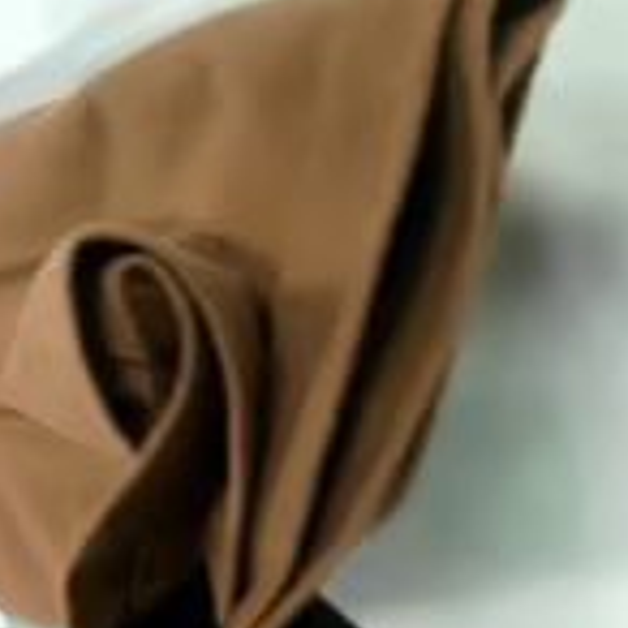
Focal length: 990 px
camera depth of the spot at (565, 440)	199 mm.
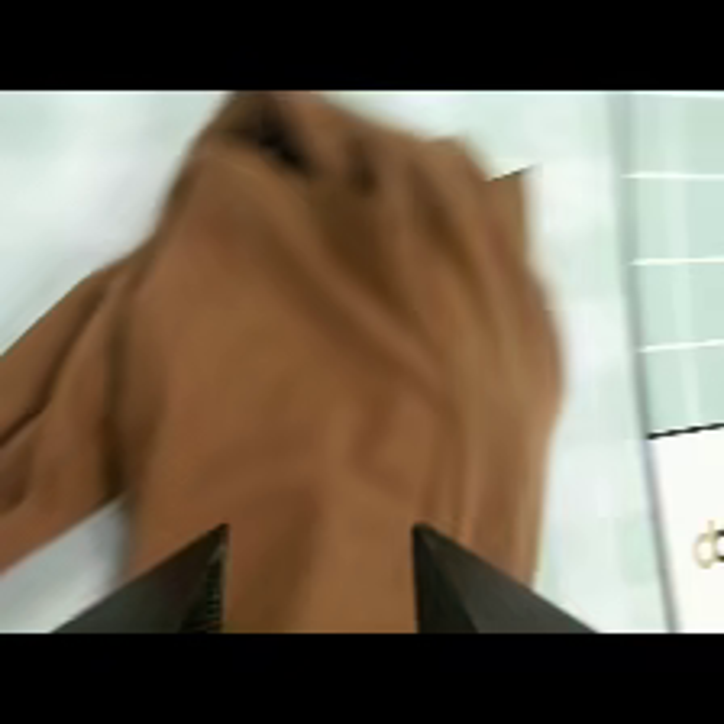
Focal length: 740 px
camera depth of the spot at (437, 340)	366 mm.
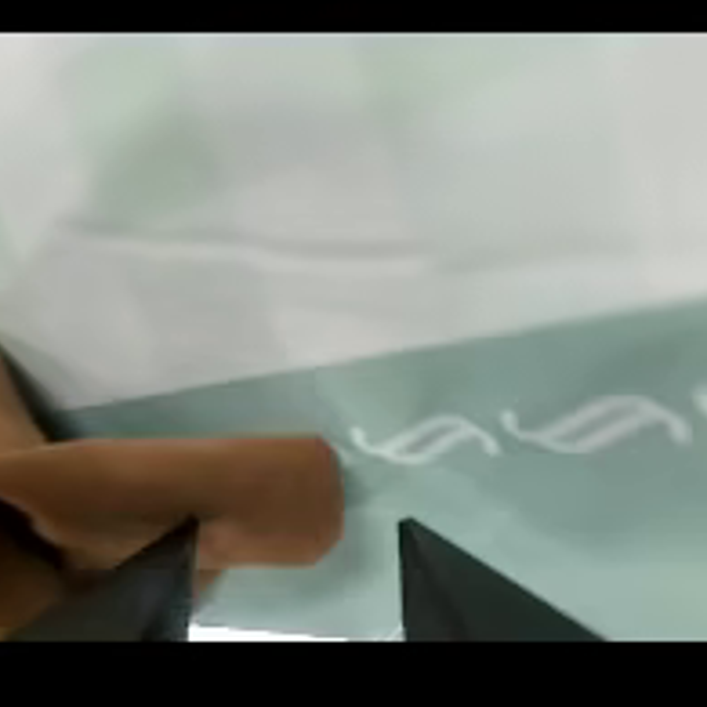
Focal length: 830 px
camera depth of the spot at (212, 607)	246 mm.
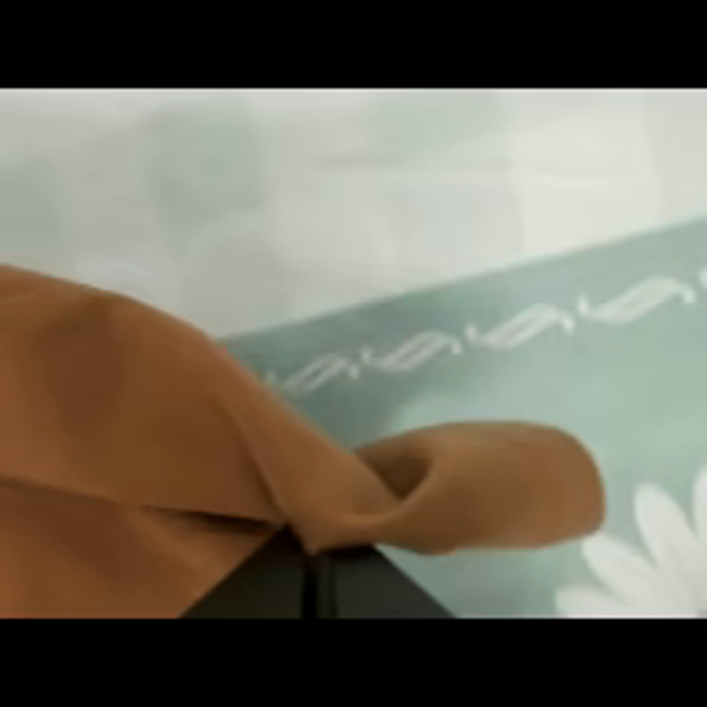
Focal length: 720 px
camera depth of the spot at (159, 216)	280 mm.
